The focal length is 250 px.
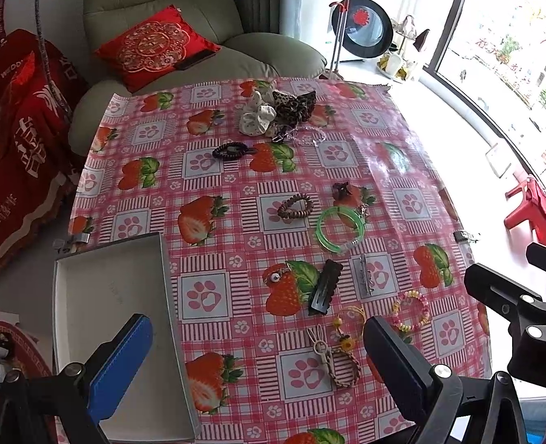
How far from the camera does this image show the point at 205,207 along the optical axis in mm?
399

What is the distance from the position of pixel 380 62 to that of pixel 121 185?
7.804 ft

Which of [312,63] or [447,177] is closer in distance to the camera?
[312,63]

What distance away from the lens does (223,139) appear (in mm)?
477

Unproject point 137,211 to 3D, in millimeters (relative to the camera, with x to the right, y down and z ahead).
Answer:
(-234, -22, 391)

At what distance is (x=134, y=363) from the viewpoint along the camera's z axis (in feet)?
0.28

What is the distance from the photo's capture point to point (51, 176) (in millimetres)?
723

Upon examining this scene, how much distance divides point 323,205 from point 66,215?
1.24 m

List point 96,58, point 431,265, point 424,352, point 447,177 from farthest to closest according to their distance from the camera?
point 447,177 → point 96,58 → point 431,265 → point 424,352

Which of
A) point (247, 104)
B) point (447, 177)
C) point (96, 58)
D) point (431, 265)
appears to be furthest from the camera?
point (447, 177)

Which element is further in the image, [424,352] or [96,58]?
[96,58]

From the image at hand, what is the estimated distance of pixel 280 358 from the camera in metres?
0.30

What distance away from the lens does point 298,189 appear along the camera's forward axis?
426mm

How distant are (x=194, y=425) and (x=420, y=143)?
2.304 ft

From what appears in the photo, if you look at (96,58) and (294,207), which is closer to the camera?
(294,207)

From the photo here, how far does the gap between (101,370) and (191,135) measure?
0.49 meters

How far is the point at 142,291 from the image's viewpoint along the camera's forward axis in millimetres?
321

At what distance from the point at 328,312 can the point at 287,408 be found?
0.15 metres

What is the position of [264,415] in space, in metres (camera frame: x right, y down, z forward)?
(-0.007, 0.251, 0.258)

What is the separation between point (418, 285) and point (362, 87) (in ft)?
1.82

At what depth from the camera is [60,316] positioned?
0.903 ft

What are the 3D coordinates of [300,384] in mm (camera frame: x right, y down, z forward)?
(40, 212, 281)

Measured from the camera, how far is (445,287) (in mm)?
355
